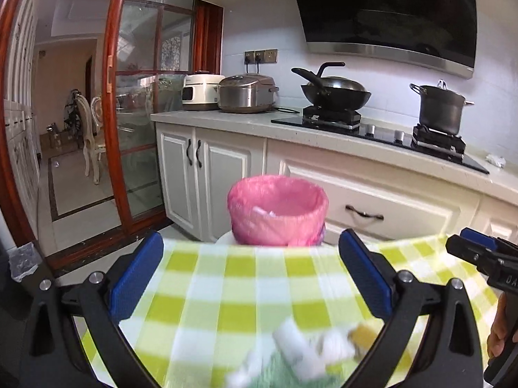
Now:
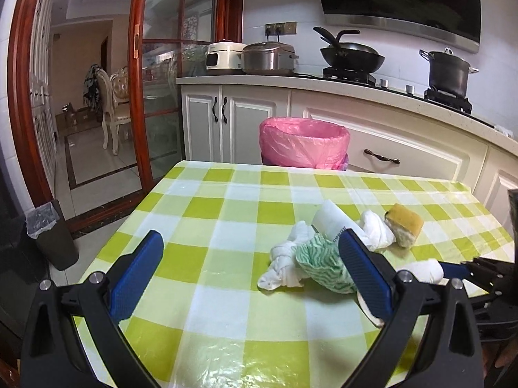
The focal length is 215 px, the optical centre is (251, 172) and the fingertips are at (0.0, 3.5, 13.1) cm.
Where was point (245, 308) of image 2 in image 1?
out of view
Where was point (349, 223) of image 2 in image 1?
[306, 349]
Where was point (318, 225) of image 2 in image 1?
[277, 342]
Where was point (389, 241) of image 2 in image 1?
[350, 356]
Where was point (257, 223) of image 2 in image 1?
[217, 331]
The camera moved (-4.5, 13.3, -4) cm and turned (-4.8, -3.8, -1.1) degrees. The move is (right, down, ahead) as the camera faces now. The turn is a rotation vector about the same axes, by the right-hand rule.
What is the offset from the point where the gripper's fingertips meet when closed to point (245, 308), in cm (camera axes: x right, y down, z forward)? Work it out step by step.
Same point in image 1: out of view, so can't triangulate
Estimated depth ≈ 17.8 cm
Right of the camera ≈ -0.5 cm
Down from the camera ≈ 13.2 cm
From the fingertips = (right, down, depth) - fingertips = (-0.5, 13.2, 17.8) - (0.0, 3.5, 13.1) = (-0.5, 9.7, 4.7) cm
Between the fingers? no
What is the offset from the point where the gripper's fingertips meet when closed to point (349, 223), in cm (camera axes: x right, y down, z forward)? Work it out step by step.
Same point in image 1: (306, 349)
Lens distortion: too large to triangulate
Estimated depth ≈ 22.9 cm
Right of the camera ≈ 11.6 cm
Down from the camera ≈ 6.0 cm
From the fingertips = (right, down, depth) - fingertips = (11.6, 6.0, 22.9) - (0.0, 3.5, 13.1) = (11.6, 2.5, 9.8) cm
Between the fingers? no
